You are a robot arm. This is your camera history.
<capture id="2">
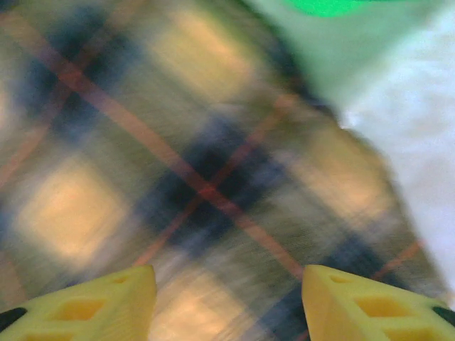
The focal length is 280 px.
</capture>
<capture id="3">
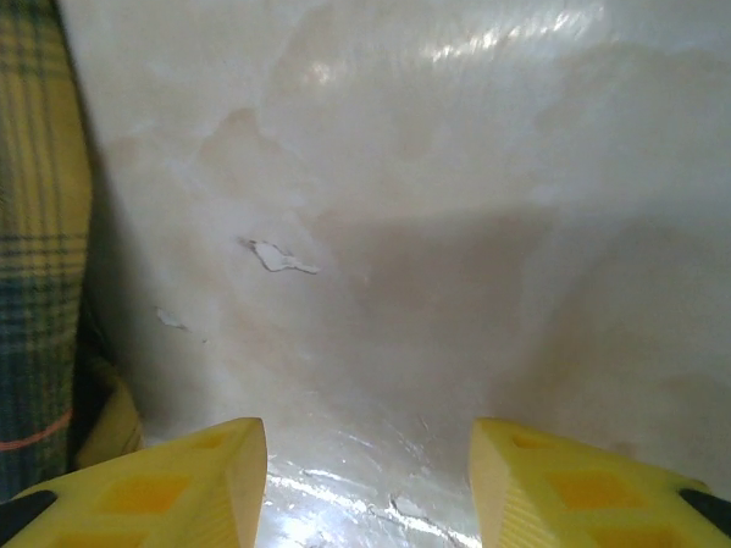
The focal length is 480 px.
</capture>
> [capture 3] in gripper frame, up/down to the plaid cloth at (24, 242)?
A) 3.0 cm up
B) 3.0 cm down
A
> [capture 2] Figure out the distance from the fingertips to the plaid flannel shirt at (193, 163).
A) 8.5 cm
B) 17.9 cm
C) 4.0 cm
A
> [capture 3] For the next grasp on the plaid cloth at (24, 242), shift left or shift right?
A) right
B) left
B
